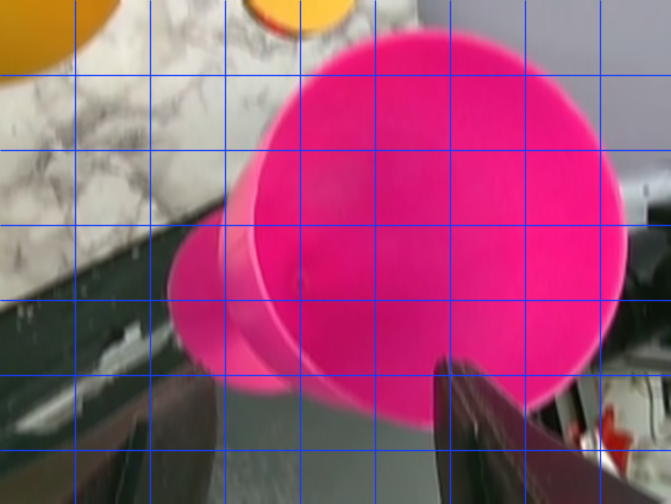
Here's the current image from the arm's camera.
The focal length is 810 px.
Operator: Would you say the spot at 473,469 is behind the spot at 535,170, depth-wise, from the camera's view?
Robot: No
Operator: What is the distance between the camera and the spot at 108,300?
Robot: I'd say 524 millimetres.
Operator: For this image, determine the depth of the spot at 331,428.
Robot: Maybe 758 millimetres.
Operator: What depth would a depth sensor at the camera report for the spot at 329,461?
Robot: I'd estimate 762 millimetres.
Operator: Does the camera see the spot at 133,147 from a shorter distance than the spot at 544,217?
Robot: No
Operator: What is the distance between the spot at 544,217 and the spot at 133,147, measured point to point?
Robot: I'd say 378 millimetres.
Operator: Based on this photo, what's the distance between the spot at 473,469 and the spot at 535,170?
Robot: Around 123 millimetres.
